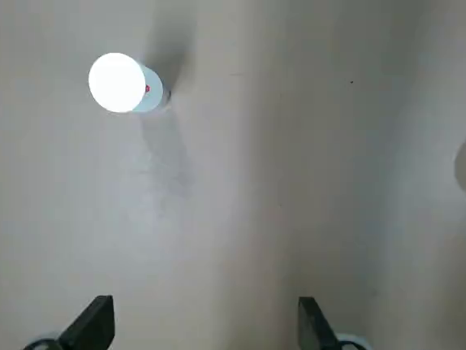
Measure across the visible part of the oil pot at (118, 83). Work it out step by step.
Actual size ≈ 5.8 cm
Edges: (112, 111), (140, 63)
Size in pixels = √((140 − 112)² + (111 − 63)²) = 56 px
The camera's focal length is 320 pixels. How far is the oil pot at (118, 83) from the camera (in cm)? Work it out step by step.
Distance = focal length × actual size / size in pixels = 320 × 5.8 / 56 = 33.1 cm
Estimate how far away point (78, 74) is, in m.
0.487
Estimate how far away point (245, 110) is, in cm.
50.9
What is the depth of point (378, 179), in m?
0.546
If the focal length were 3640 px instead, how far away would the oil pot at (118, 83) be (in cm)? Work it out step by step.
Distance = focal length × actual size / size in pixels = 3640 × 5.8 / 56 = 377.0 cm
